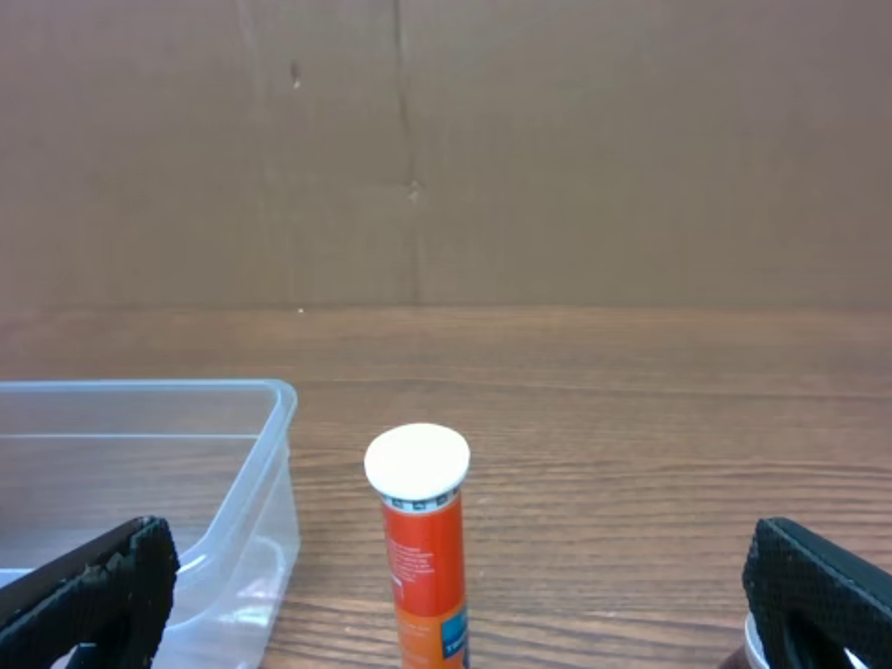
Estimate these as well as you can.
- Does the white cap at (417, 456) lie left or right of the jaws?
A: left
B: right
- A
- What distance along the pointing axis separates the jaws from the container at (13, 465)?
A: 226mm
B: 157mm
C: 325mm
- A
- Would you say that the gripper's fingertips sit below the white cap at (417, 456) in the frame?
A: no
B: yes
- B
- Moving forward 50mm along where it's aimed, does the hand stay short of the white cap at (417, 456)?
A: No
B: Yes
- B
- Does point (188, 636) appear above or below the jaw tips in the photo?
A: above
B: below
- B
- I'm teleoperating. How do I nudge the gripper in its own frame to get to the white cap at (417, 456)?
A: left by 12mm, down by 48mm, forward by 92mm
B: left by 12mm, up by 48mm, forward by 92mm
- A
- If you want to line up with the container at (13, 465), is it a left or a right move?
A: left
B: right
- A
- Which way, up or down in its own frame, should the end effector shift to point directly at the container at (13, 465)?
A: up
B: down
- B
